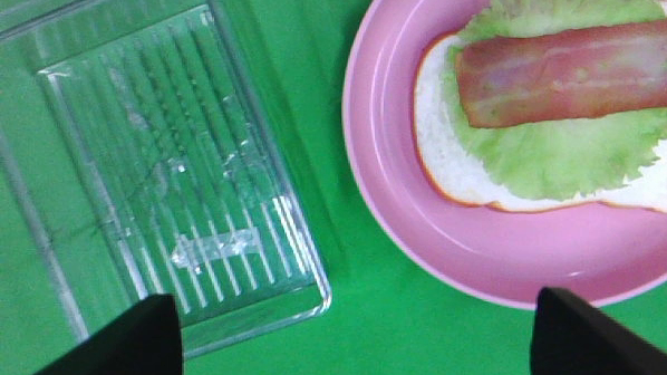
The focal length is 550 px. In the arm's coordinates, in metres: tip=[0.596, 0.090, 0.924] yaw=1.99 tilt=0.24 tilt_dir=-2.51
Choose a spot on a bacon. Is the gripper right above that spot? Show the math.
Bacon: at (580, 66)
Going straight down, the gripper lands at: (365, 206)
Gap right in the picture ≈ 0.105 m
Gap up in the picture ≈ 0.073 m
Picture right, in the arm's axes = (cos(yaw), sin(yaw)) = (cos(1.99), sin(1.99)) = (-0.407, 0.913)
Picture up, in the arm's axes = (-sin(yaw), cos(yaw)) = (-0.913, -0.407)
Move = gap right * picture right + gap up * picture up = 0.105 * (-0.407, 0.913) + 0.073 * (-0.913, -0.407) = (-0.109, 0.066) m
Goal = tip + move = (0.596, 0.090) + (-0.109, 0.066) = (0.487, 0.156) m
Length of the move = sqrt((-0.109)^2 + 0.066^2) = 0.127 m
Lined up (within 0.02 m)? 0.127 >= 0.02, so no
